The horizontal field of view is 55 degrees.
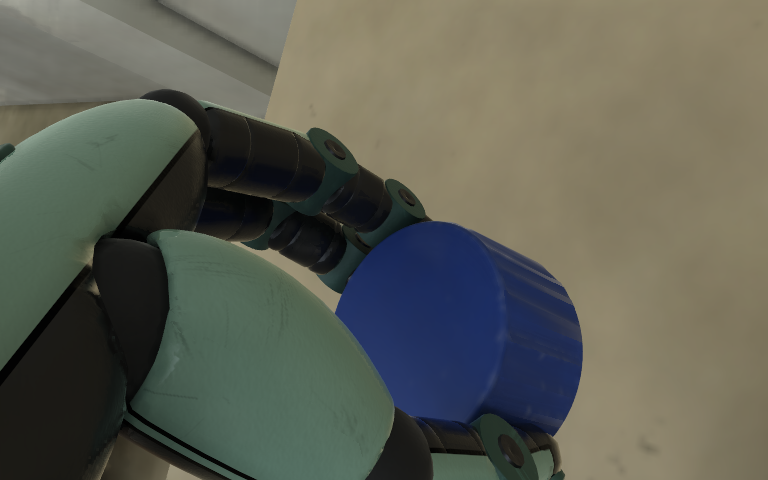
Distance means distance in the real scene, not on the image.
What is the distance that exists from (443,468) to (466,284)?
42 millimetres

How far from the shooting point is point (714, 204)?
26.5cm

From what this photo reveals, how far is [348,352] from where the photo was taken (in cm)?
8.8

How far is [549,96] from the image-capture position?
32.3 cm

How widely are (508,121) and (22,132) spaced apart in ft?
10.16

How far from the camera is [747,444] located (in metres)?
0.24

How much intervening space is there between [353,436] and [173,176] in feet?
0.13

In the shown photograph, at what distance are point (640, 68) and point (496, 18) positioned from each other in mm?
84

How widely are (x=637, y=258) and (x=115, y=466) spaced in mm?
1984

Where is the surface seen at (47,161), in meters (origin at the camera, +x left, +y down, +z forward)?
(0.039, -0.009, 0.084)

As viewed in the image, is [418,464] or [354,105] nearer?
[418,464]

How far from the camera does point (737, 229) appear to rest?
258 mm

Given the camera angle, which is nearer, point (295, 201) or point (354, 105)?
point (295, 201)

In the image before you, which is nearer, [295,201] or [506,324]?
[506,324]

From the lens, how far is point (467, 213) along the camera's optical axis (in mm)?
337

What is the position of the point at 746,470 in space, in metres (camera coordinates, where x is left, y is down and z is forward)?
(-0.118, 0.075, 0.238)

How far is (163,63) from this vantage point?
5.331ft

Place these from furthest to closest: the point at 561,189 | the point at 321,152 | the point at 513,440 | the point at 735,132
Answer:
the point at 561,189 → the point at 735,132 → the point at 321,152 → the point at 513,440

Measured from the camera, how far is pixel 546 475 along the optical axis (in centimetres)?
12.8

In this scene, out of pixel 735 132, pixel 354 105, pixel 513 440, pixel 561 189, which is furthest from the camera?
pixel 354 105

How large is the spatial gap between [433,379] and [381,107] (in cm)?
27.5

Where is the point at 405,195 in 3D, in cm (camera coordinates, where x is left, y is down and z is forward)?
(-0.5, -1.0, 16.3)

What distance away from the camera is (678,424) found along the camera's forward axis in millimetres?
255
